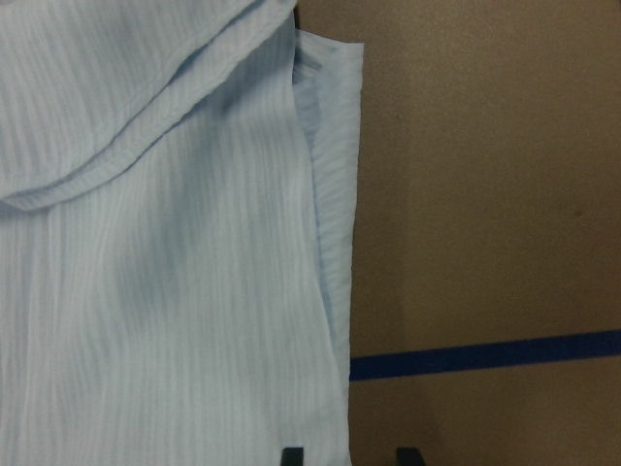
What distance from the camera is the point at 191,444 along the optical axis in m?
0.191

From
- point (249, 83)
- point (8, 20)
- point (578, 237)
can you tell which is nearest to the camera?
point (578, 237)

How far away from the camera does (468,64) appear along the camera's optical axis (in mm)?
186

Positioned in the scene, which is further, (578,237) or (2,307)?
(2,307)

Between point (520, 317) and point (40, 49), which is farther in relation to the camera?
point (40, 49)

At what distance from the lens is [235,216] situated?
0.195 meters

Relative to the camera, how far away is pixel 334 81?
0.184 m

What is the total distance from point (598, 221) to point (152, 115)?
0.195 m

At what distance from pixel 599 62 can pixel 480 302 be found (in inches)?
4.21

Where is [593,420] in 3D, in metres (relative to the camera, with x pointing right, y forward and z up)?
(0.109, 0.173, -0.073)

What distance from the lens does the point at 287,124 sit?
19.1cm

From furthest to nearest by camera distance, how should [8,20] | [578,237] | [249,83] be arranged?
1. [8,20]
2. [249,83]
3. [578,237]

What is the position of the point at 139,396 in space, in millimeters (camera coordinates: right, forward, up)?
(-76, 199, -73)

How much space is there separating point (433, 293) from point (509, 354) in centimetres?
3.8

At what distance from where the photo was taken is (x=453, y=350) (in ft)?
0.598

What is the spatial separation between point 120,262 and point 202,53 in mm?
102

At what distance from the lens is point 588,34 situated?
0.589 ft

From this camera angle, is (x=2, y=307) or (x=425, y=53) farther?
(x=2, y=307)

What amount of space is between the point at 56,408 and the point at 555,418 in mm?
214

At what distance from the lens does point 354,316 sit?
7.43 inches

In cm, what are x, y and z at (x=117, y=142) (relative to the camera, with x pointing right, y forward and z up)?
(-9.0, 20.9, 4.2)

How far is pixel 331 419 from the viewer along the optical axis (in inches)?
6.82

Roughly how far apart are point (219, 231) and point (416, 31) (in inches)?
4.73
